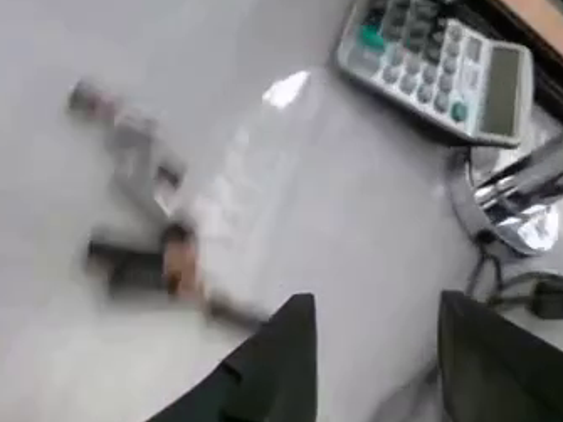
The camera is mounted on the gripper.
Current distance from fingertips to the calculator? 33.9 centimeters in a straight line.
